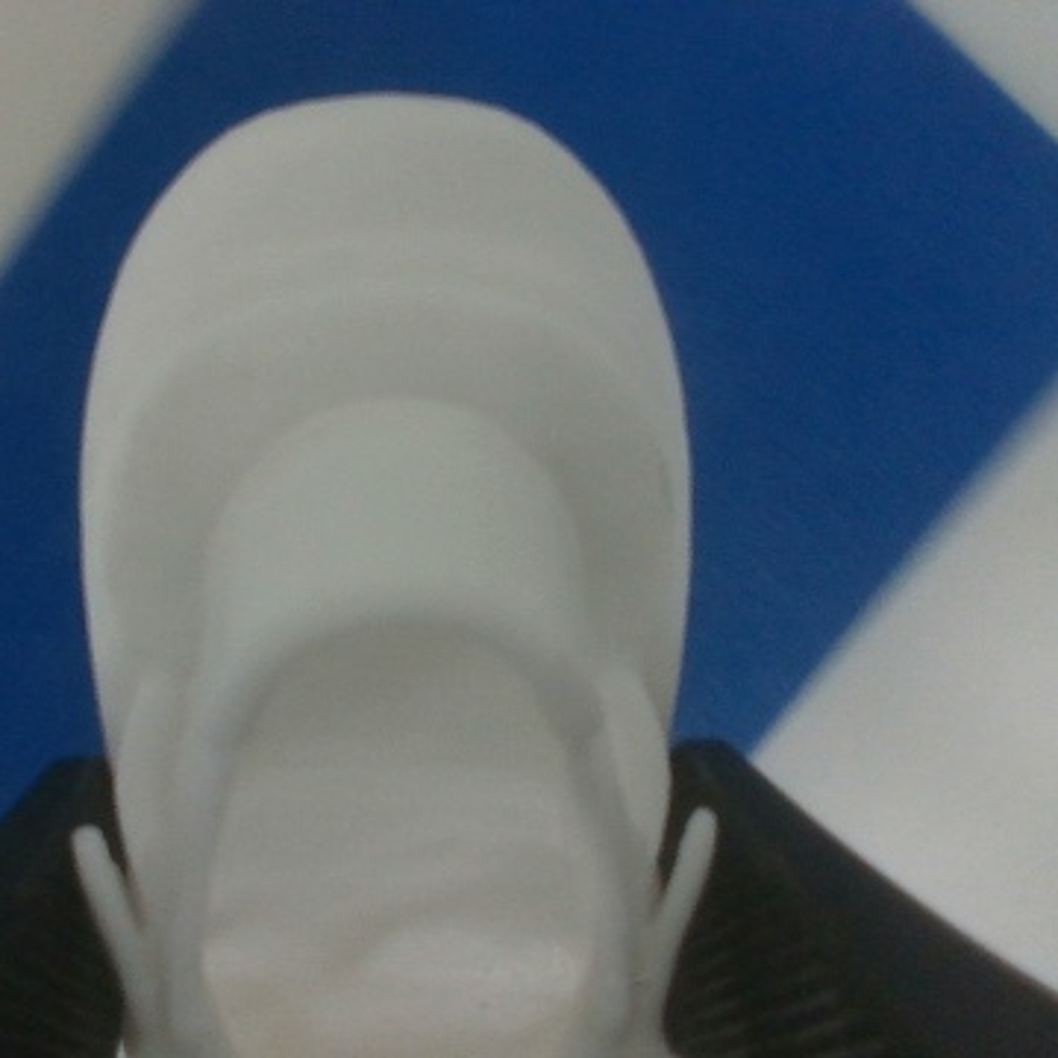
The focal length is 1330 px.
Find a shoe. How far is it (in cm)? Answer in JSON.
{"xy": [389, 501], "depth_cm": 14.6}
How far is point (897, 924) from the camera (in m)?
0.087
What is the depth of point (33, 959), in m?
0.093
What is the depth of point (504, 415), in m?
0.158
